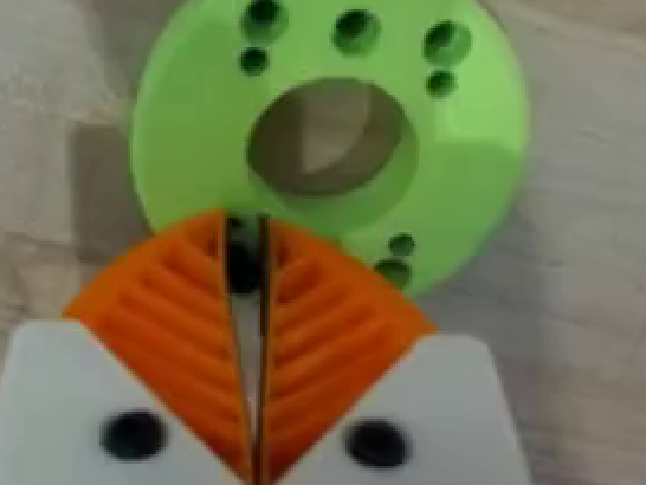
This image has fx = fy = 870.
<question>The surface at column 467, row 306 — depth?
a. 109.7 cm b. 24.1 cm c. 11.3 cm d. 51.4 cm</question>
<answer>b</answer>
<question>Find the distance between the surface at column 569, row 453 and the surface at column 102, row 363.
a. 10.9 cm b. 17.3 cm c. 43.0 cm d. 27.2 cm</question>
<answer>b</answer>
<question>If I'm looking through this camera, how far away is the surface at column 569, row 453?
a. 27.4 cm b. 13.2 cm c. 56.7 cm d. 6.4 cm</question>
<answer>a</answer>
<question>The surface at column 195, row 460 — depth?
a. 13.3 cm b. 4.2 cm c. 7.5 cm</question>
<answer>a</answer>
